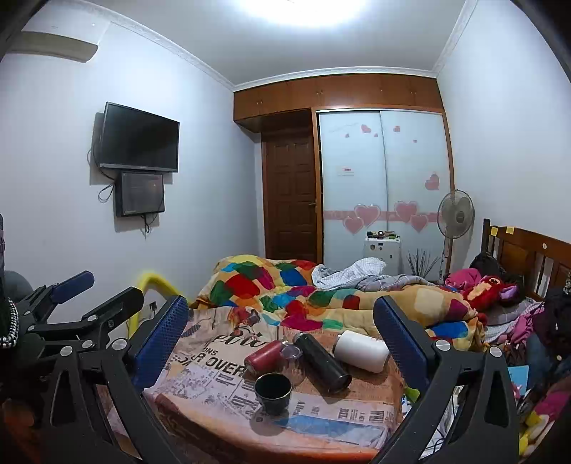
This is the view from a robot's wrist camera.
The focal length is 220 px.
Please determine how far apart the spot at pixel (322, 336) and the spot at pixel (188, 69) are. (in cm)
244.9 centimeters.
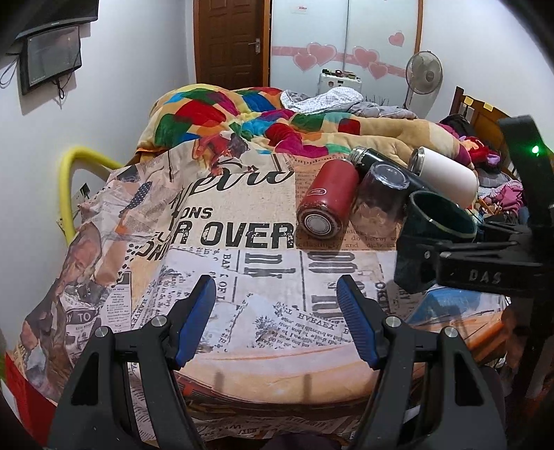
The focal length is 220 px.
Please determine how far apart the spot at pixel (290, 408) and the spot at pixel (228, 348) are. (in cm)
8.8 centimeters.
